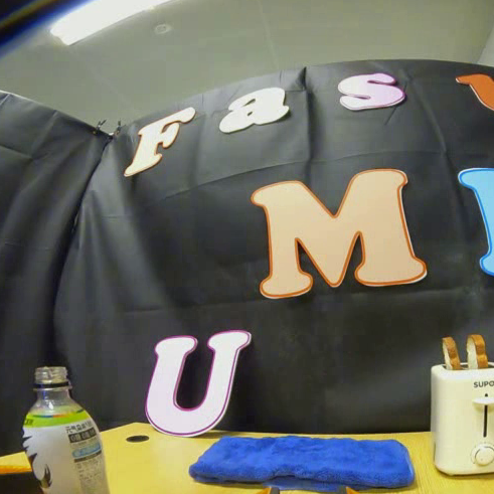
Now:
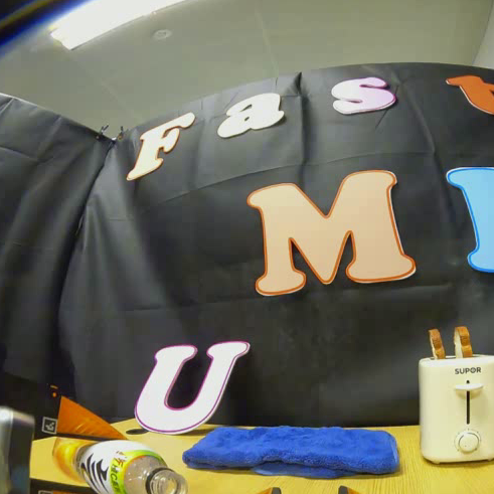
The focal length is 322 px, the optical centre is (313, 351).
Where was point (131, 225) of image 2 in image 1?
[128, 223]
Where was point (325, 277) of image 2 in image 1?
[333, 279]
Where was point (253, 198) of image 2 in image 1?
[257, 196]
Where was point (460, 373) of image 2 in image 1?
[478, 387]
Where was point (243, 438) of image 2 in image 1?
[251, 449]
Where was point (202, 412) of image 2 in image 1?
[211, 414]
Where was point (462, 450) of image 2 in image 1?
[478, 463]
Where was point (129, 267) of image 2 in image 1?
[127, 266]
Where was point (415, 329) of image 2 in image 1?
[425, 334]
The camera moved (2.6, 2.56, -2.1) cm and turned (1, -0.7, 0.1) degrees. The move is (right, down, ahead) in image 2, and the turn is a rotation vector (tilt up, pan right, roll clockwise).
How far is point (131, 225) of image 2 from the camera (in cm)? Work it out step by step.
In image 1: (128, 223)
Lens distortion: too large to triangulate
Depth ≈ 98.2 cm
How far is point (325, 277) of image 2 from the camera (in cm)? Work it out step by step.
In image 1: (333, 279)
Lens distortion: too large to triangulate
Depth ≈ 76.5 cm
